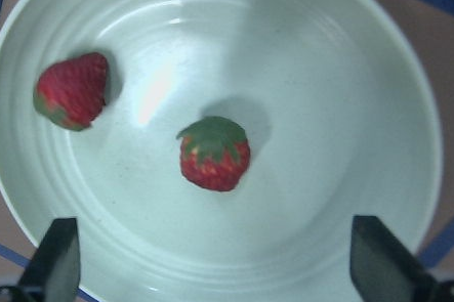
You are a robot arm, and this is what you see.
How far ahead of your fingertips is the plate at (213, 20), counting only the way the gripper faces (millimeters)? roughly 49 mm
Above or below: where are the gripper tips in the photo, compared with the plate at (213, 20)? below
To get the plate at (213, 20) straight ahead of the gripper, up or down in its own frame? up
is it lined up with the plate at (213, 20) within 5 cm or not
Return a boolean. false
